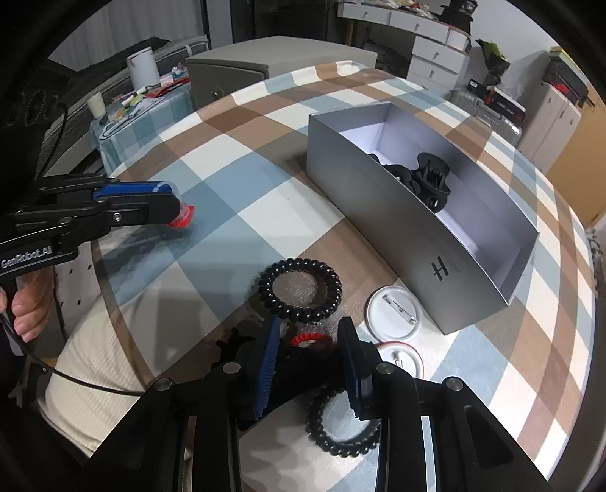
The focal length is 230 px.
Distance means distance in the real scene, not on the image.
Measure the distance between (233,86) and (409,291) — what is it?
512 millimetres

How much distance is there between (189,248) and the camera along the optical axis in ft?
0.55

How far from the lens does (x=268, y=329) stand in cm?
10.1

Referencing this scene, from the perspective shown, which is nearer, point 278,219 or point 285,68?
point 278,219

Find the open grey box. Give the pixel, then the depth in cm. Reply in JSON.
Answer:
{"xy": [417, 235], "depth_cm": 12.6}

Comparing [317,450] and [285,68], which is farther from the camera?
[285,68]

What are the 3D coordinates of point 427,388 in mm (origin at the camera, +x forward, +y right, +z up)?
(64, 40, -43)

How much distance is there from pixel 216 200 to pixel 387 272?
0.507 feet

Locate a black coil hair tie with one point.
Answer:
(299, 290)

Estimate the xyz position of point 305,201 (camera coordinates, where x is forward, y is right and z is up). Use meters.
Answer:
(0.192, -0.004, 0.052)

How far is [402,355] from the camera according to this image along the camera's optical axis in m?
0.13

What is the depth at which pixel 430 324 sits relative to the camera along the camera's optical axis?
0.15 meters

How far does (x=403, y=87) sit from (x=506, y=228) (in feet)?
1.41

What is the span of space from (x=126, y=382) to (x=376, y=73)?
66.4cm

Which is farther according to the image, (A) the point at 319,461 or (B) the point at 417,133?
(B) the point at 417,133

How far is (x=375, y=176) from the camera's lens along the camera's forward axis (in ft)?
0.43

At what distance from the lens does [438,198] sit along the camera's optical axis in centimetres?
16.2

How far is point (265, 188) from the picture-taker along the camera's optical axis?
197mm

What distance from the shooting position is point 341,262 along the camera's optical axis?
0.17 metres

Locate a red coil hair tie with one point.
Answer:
[309, 338]
